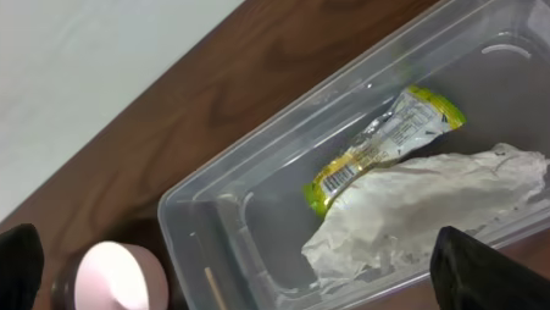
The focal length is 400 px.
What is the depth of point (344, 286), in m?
0.336
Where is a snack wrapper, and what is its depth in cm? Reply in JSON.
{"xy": [423, 116], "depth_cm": 30.0}
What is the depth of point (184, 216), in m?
0.354
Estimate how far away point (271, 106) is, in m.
0.403
